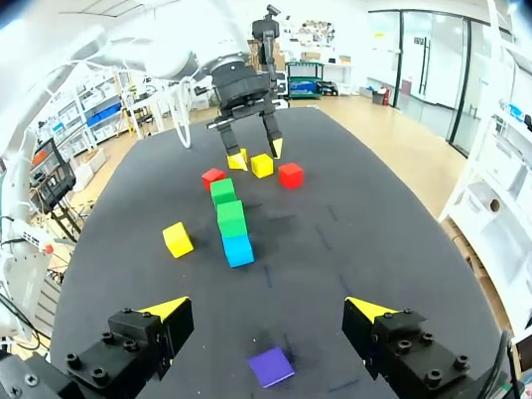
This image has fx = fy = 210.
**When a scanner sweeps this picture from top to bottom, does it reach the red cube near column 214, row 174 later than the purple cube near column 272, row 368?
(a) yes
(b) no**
b

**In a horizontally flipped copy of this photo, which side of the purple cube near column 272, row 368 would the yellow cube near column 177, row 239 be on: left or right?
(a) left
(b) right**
b

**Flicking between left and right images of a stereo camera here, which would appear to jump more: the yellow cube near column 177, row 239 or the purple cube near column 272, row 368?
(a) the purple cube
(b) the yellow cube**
a

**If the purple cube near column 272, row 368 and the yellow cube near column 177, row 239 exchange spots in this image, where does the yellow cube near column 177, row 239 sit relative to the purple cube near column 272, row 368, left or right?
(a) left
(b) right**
b

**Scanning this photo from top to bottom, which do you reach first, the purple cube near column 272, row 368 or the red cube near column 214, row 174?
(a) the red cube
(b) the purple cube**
a

